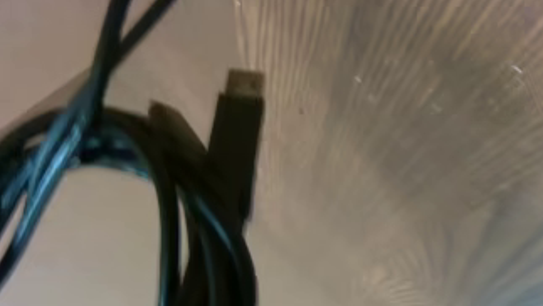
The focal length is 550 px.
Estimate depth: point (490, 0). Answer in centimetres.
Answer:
The depth is 15 cm.
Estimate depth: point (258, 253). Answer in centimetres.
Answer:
The depth is 93 cm.
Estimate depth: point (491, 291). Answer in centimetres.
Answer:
The depth is 30 cm.
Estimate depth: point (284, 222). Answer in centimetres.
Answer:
The depth is 74 cm.
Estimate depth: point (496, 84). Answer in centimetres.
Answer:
The depth is 17 cm.
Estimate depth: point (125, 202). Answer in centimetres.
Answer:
The depth is 96 cm.
